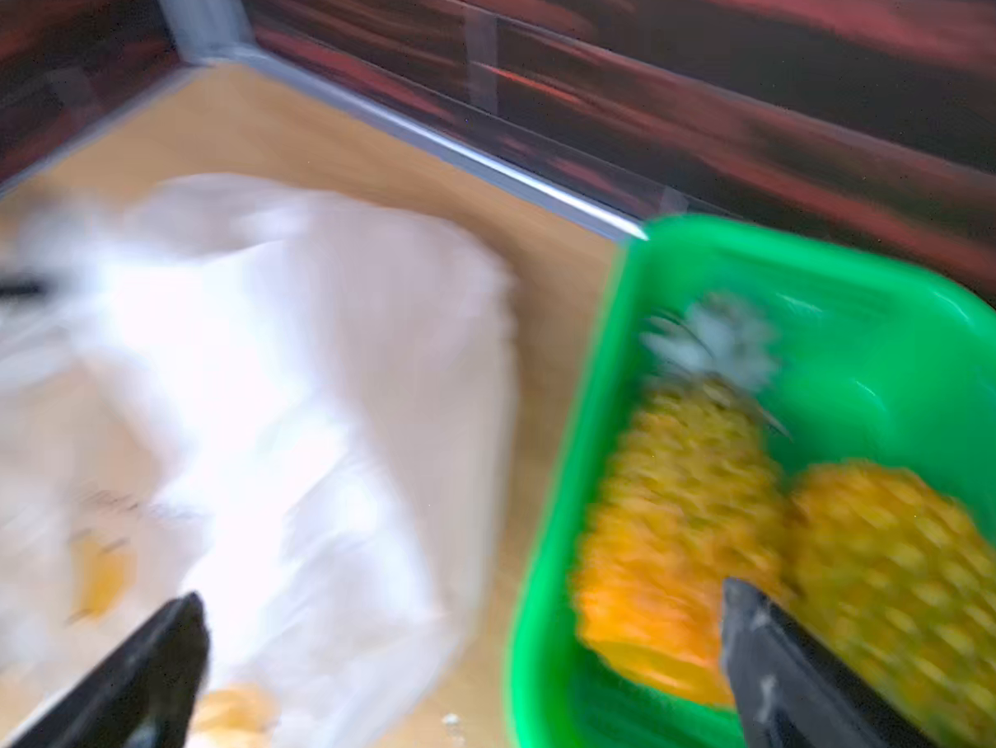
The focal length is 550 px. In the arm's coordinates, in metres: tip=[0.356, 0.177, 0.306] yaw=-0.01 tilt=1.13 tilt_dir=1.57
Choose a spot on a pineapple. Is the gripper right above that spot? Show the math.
Pineapple: pixel (909, 602)
Going straight down, the gripper lands at: (461, 733)
Gap right in the picture ≈ 0.213 m
Gap up in the picture ≈ 0.044 m
Picture right, in the arm's axes = (cos(yaw), sin(yaw)) = (cos(-0.01), sin(-0.01)) = (1.000, -0.010)
Picture up, in the arm's axes = (-sin(yaw), cos(yaw)) = (0.010, 1.000)
Move = gap right * picture right + gap up * picture up = 0.213 * (1.000, -0.010) + 0.044 * (0.010, 1.000) = (0.213, 0.042) m
Goal = tip + move = (0.356, 0.177) + (0.213, 0.042) = (0.569, 0.219) m
Length of the move = sqrt(0.213^2 + 0.042^2) = 0.217 m
Lined up (within 0.02 m)? 0.217 >= 0.02, so no
